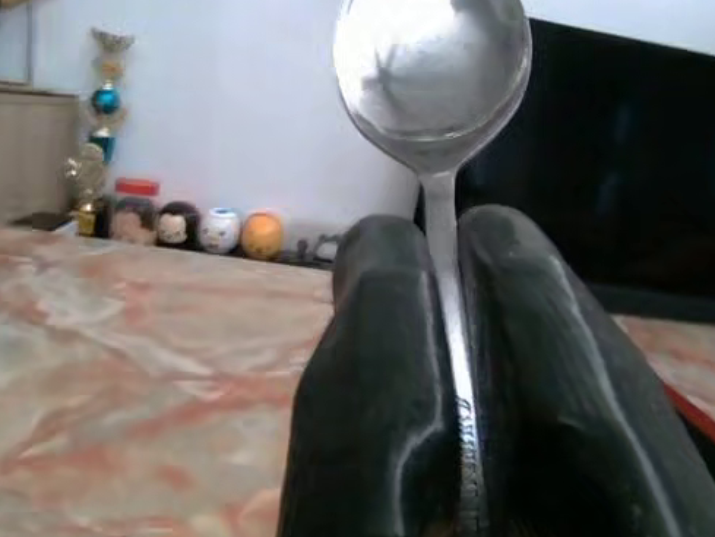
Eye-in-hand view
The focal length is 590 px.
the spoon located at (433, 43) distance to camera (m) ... 0.12
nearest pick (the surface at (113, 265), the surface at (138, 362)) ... surface at (138, 362)
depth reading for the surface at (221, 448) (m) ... 0.40
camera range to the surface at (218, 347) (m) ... 0.55
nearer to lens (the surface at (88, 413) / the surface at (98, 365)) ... surface at (88, 413)
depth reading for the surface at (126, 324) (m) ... 0.57
